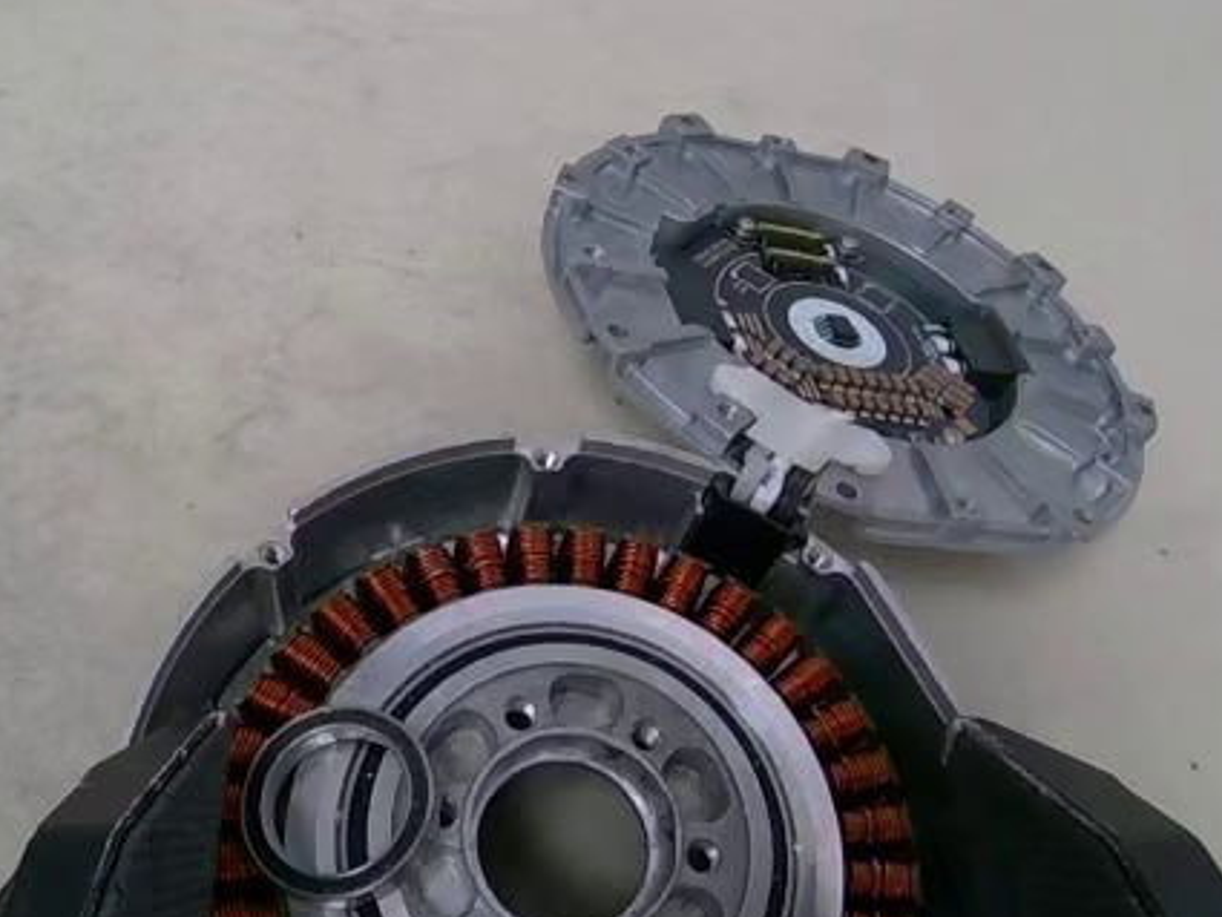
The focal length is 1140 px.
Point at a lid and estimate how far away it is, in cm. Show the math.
Position in the image: (846, 363)
Edges: (559, 176), (1121, 513)
Span in the image = sqrt((1121 - 559)**2 + (513 - 176)**2) = 655 px
Physical span ~ 7.9 cm
Depth = focal length * physical span / span in the image = 1140 * 7.9 / 655 = 13.7 cm
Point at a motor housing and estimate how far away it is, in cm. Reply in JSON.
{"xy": [567, 846], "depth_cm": 10.6}
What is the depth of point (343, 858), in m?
0.10
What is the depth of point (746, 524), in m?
0.12
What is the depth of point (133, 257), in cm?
16.1
